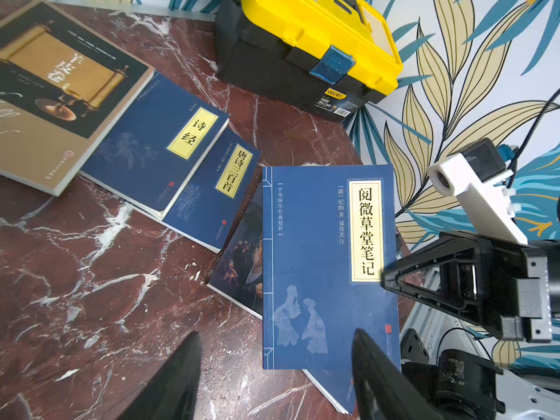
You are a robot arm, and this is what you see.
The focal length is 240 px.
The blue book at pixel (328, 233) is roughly 4.6 in across.
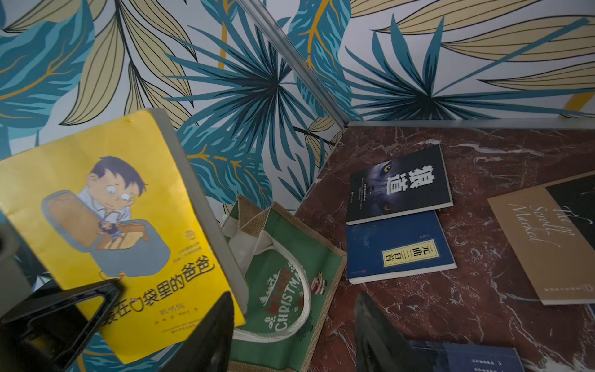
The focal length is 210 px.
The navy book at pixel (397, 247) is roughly 4.2 in across.
